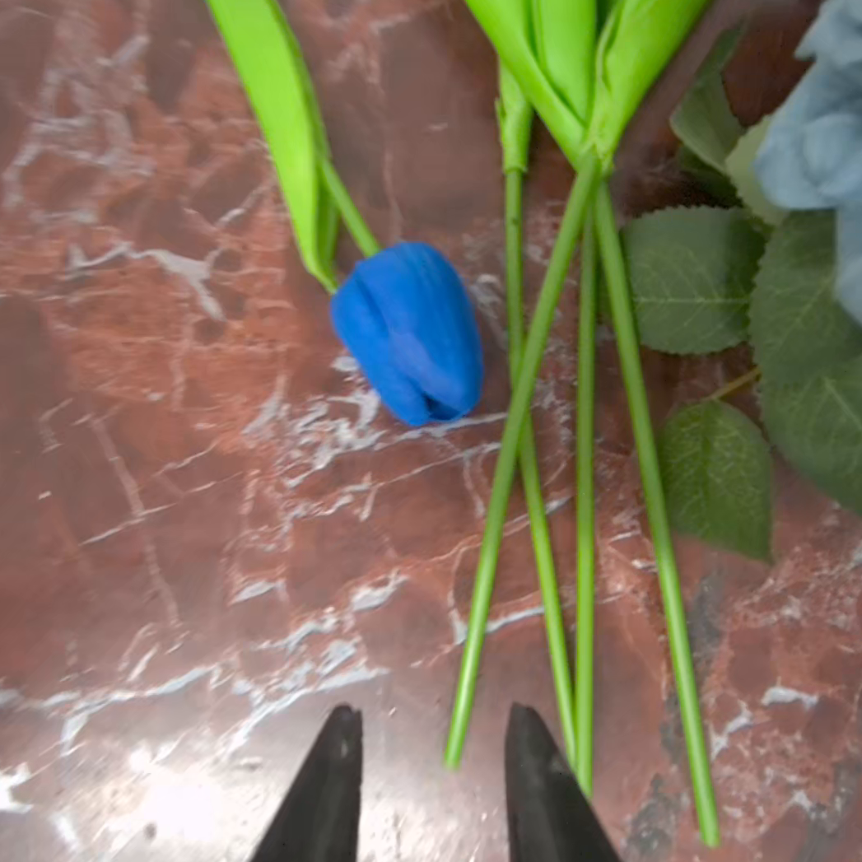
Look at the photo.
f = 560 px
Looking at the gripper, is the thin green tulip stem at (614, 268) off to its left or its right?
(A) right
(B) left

(A) right

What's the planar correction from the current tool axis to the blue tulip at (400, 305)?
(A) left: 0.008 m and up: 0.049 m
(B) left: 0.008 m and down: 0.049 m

(A) left: 0.008 m and up: 0.049 m

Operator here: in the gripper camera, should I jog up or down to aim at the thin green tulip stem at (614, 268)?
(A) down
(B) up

(B) up

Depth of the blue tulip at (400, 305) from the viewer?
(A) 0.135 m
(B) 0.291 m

(A) 0.135 m

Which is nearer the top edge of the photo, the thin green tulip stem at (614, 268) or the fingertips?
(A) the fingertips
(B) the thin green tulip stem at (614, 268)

(B) the thin green tulip stem at (614, 268)

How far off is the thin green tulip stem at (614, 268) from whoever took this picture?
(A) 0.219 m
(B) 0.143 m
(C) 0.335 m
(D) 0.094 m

(B) 0.143 m

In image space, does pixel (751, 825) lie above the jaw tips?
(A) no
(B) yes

(A) no

